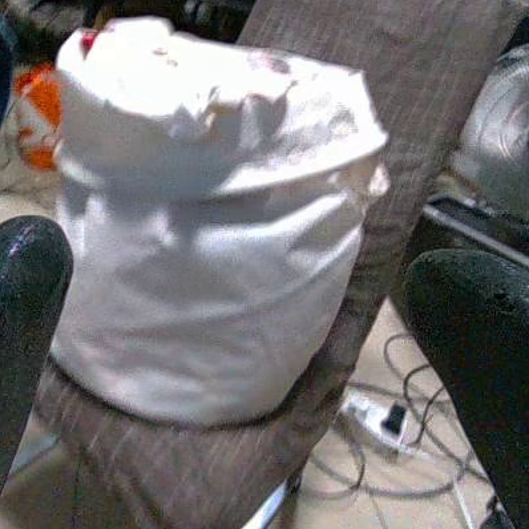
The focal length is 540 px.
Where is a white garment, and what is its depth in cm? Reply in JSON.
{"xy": [218, 162], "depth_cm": 44.7}
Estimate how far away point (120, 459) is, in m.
0.539
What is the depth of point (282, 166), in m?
0.452
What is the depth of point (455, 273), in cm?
8.9
